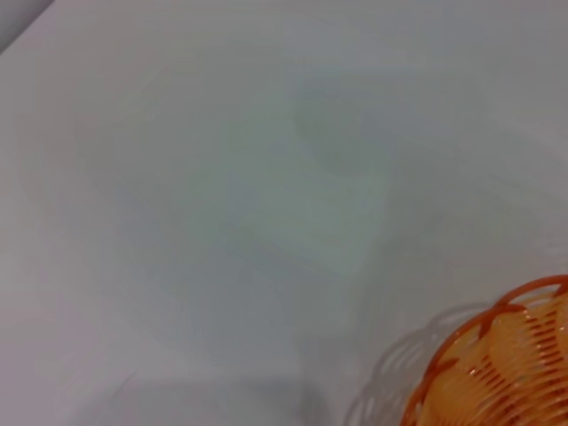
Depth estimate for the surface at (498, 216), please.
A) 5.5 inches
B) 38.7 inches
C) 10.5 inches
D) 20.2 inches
C
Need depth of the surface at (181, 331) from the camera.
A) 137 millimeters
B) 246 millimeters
B
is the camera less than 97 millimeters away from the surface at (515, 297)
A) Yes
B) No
B
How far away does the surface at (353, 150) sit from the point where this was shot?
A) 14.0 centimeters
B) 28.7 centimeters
B
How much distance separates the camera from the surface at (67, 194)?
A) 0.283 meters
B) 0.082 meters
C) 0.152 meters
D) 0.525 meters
A
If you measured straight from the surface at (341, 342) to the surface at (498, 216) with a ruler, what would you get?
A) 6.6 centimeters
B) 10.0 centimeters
B
